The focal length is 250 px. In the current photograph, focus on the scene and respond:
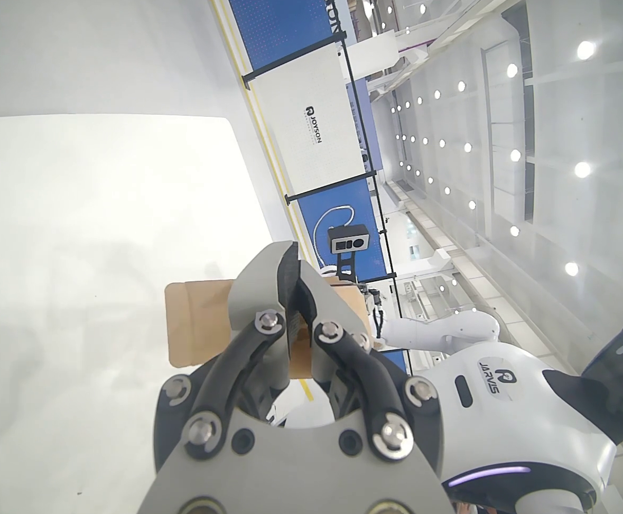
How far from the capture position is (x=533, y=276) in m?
5.093

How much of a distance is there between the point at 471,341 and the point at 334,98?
9.469ft

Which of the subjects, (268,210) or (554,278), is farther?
(554,278)

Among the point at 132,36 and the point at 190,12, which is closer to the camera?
the point at 132,36

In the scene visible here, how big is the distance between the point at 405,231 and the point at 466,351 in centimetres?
715.6

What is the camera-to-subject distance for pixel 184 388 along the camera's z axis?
0.072 meters

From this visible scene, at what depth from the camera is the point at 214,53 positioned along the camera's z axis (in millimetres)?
2194

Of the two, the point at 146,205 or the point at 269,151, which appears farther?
the point at 269,151

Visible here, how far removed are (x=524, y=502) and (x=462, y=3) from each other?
6.799m

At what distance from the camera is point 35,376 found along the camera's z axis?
0.655ft

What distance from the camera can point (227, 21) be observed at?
2.576 meters

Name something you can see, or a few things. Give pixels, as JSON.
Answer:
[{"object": "carton", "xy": [197, 323]}]

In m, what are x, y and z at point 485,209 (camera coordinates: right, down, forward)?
(4.107, -1.130, 6.048)

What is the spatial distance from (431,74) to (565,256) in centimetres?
537.7

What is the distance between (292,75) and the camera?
2736 millimetres

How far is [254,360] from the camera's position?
0.080m

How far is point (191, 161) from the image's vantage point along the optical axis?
1.703 ft

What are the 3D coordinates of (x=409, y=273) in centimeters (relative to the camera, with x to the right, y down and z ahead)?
(253.7, 43.4, 665.4)
